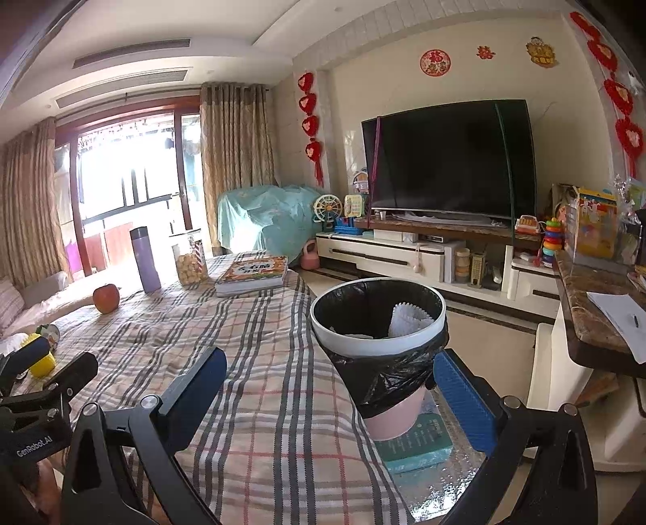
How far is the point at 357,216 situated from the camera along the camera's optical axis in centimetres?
191.0

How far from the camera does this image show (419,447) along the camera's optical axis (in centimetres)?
34.0

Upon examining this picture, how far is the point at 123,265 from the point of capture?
2.844 meters

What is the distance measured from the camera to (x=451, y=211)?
1.376m

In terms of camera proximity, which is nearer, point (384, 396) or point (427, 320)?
point (384, 396)

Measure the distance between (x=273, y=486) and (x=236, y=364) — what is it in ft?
0.587

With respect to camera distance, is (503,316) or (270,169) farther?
(270,169)

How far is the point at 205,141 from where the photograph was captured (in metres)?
2.160

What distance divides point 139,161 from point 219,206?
6.900 ft

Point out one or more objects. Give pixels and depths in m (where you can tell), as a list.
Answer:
- TV cabinet (404, 254): 1.516 m
- marble counter (597, 319)
- white foam net (407, 319)

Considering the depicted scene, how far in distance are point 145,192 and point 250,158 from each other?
202.4cm

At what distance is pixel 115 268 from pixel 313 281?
323.0cm

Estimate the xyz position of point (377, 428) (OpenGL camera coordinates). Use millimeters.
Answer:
(81, -247, -349)

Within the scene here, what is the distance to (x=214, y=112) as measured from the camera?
2119 millimetres

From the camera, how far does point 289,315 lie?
383 millimetres

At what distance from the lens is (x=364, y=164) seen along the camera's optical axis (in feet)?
6.412

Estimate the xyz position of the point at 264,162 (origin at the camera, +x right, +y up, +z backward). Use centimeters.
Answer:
(-77.9, 140.9, -274.9)

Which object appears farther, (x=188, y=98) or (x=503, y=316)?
(x=188, y=98)
